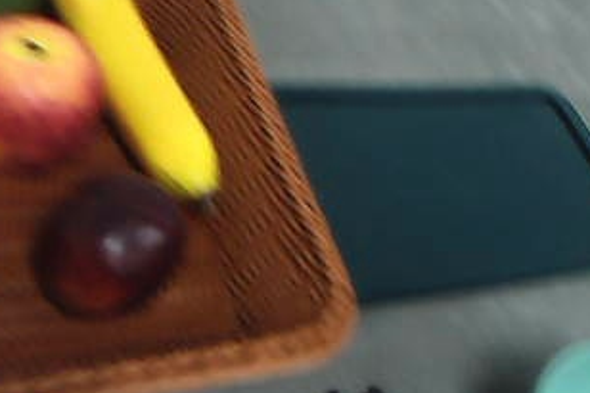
For someone standing behind the camera and looking the same way, is the dark maroon glossy plum at (108, 244) to their left or right?
left
With the least rotation, the arm should get the yellow banana at (159, 123) off the edge of the image. Should the camera yaw right or left?
right
